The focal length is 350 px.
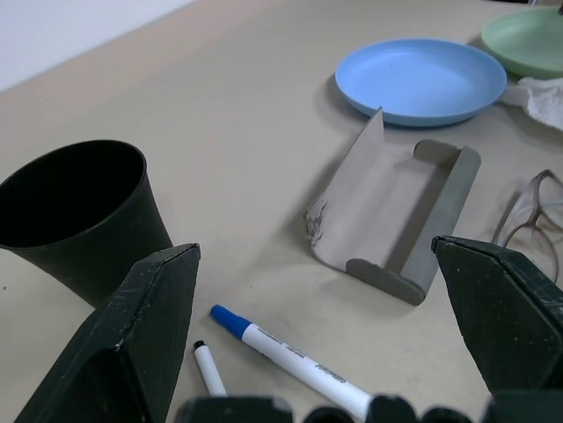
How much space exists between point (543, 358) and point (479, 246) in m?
0.030

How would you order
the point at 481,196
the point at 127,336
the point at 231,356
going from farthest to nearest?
the point at 481,196, the point at 231,356, the point at 127,336

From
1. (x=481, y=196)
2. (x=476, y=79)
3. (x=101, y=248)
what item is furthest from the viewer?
(x=476, y=79)

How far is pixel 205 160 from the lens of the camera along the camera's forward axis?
0.349 metres

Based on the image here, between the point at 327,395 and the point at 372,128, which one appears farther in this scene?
the point at 372,128

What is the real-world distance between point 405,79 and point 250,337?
34.3 cm

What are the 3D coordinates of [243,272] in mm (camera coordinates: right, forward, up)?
(-28, 257, -44)

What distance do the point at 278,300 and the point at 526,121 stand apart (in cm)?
30.1

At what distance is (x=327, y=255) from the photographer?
255 mm

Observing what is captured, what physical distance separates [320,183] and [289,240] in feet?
0.224

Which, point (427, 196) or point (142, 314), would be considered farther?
point (427, 196)

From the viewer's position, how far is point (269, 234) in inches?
10.98

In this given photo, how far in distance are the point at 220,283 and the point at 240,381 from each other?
0.238ft

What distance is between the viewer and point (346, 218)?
272mm

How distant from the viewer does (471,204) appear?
278 millimetres

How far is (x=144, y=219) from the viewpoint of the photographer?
0.178 metres

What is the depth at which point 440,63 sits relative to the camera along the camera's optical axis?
0.418m

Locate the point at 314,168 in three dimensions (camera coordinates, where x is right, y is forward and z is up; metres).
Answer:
(0.031, 0.327, 0.042)

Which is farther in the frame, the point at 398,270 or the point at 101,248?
the point at 398,270

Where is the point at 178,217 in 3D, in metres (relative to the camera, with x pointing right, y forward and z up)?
(-0.089, 0.301, -0.004)

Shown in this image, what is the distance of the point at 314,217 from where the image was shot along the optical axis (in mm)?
240

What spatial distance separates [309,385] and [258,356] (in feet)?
0.120

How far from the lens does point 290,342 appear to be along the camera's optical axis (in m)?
0.218
